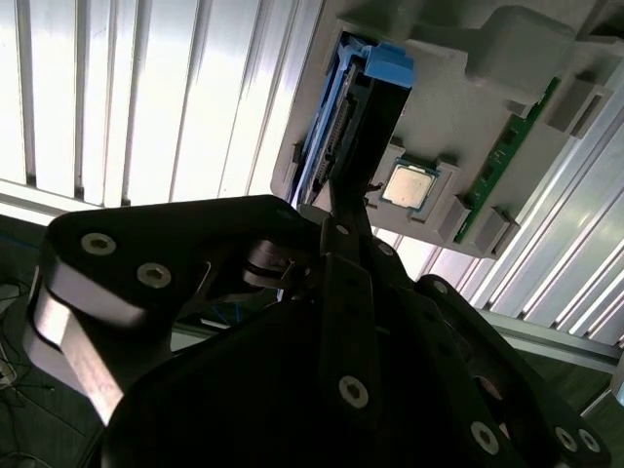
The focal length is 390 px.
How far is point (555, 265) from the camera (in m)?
0.354
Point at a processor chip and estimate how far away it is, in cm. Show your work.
Position in the image: (410, 182)
Endpoints: (400, 205), (417, 167)
Size in pixels = √((417 − 400)² + (205 − 167)²) = 42 px
Real size ≈ 3.3 cm
Depth = focal length × real size / size in pixels = 390 × 3.3 / 42 = 30.6 cm
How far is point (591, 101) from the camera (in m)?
0.258
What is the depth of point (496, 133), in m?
0.289
